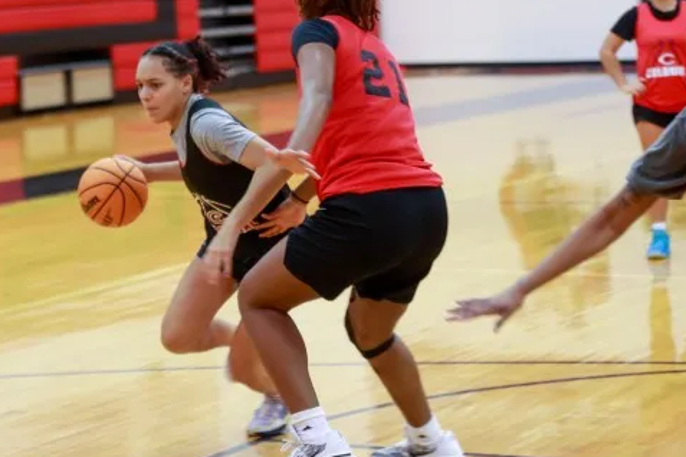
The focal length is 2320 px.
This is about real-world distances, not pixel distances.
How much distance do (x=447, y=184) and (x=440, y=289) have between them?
5505 millimetres

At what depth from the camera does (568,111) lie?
966 inches

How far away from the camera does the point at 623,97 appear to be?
86.3 ft

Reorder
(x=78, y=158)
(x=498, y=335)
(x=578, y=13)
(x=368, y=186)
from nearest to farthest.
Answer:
(x=368, y=186) < (x=498, y=335) < (x=78, y=158) < (x=578, y=13)

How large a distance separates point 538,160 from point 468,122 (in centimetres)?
429

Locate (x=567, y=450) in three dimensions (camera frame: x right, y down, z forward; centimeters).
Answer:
(75, 74, 776)

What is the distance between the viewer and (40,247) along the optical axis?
47.5 ft

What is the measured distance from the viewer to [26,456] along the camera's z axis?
8.13 m

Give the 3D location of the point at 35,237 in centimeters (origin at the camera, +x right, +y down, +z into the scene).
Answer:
(-199, 6, 1500)

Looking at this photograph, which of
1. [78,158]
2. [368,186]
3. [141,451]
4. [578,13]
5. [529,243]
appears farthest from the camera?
[578,13]

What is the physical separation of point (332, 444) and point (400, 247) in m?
0.62

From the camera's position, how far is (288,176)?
6.79 metres

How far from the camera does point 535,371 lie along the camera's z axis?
30.9 feet

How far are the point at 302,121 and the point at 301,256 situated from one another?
44 cm

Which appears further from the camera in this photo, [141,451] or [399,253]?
[141,451]

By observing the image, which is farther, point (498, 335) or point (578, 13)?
point (578, 13)

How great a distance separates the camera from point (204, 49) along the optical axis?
8314 millimetres

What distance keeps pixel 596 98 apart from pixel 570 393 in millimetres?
17746

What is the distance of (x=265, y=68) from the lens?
103 ft

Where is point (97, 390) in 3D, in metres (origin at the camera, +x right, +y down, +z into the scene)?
(-1.00, 0.66, 9.46)

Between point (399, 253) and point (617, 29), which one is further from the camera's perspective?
point (617, 29)

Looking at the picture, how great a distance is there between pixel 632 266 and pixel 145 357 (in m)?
3.51

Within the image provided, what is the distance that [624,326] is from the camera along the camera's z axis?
10542 millimetres
